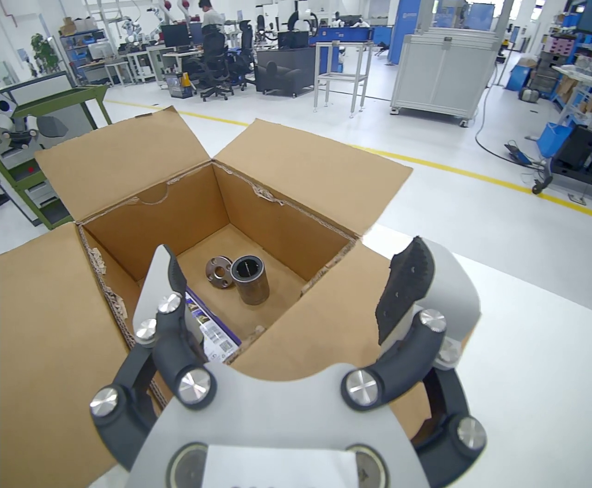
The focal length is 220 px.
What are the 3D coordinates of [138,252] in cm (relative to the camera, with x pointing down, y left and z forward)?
(2.5, 25.4, 38.8)

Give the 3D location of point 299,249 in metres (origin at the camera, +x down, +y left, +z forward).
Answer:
(0.019, -0.024, 0.350)

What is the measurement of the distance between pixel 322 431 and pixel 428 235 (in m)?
1.52

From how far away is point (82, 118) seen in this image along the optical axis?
4.238 ft

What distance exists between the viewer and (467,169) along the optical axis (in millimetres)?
1791

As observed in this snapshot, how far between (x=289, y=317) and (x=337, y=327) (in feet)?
0.14

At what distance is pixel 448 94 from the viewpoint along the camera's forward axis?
238.2 centimetres

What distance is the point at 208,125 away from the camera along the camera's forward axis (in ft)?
9.30

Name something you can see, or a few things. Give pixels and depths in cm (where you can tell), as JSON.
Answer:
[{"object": "cylinder", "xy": [250, 280], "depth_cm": 32.4}, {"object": "box", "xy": [287, 180], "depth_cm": 31.8}, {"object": "ring", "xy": [219, 271]}]

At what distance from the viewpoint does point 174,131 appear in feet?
1.26

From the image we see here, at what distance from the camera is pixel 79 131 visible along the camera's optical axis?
52.11 inches

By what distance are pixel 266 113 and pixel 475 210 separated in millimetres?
2822

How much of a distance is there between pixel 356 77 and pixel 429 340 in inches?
129.98

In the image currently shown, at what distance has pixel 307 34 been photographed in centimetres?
345.5

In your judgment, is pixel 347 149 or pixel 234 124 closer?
pixel 347 149

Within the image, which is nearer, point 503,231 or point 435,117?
point 503,231

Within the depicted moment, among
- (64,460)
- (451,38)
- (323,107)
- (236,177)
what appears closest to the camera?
(64,460)

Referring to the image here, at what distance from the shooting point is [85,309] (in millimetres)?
207
